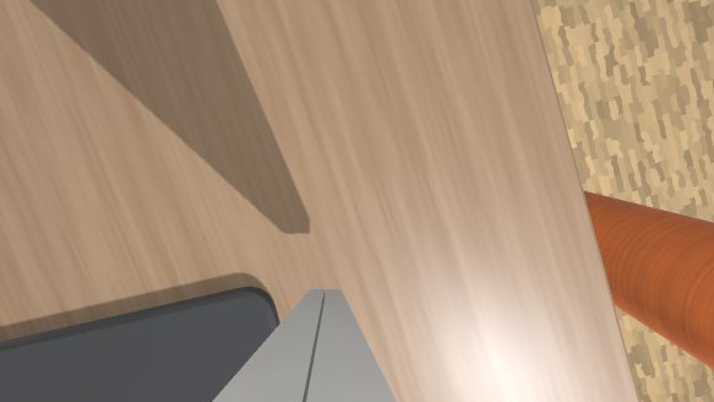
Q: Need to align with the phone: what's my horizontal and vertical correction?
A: 3.6 inches left and 1.8 inches down to line up with the phone.
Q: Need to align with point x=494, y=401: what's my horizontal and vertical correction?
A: 2.7 inches right and 2.2 inches down to line up with point x=494, y=401.
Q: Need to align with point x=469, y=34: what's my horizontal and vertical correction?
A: 2.1 inches right and 3.6 inches up to line up with point x=469, y=34.
